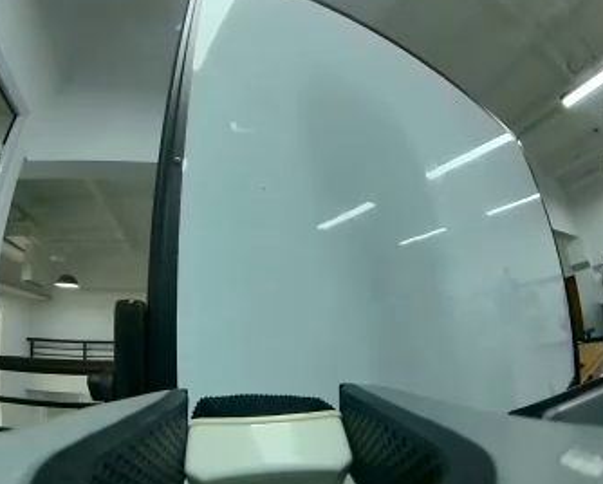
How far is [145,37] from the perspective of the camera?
1671 millimetres

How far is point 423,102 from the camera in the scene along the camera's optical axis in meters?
0.494

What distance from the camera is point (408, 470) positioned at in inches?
2.20

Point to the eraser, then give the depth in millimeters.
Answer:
(268,479), 61 millimeters

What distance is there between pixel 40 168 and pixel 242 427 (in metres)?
2.022

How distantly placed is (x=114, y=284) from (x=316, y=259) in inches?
186.36

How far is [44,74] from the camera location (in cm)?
111.4

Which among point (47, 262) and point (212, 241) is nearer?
point (212, 241)

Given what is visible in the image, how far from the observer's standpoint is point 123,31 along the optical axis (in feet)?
5.225

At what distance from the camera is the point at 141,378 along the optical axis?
0.135 m

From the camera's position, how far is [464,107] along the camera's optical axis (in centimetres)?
64.6

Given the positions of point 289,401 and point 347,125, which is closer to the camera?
point 289,401

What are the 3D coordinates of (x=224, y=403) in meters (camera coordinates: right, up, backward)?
(-0.024, -0.054, -0.079)

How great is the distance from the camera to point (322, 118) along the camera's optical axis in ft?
1.017

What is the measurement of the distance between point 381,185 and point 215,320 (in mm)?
246

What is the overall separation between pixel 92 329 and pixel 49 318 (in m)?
0.835

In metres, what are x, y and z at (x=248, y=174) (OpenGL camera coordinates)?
(-0.045, 0.060, -0.232)

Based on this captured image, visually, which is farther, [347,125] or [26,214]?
[26,214]
